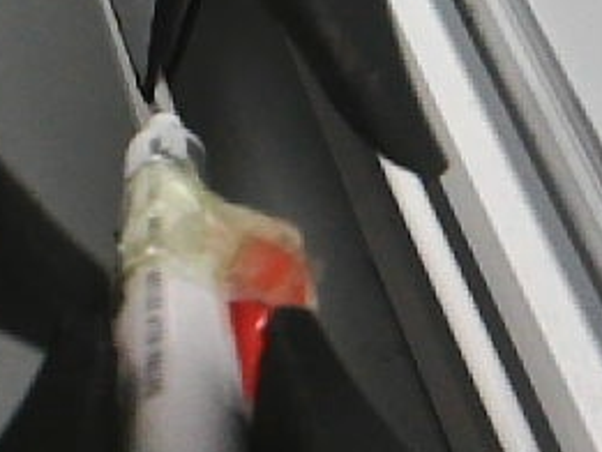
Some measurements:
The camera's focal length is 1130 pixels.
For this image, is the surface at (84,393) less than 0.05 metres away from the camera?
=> no
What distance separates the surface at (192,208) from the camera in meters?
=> 0.144
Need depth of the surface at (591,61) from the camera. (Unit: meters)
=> 0.269
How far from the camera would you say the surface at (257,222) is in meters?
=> 0.147
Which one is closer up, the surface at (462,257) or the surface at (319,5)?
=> surface at (319,5)
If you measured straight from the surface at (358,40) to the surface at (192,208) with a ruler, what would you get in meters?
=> 0.040
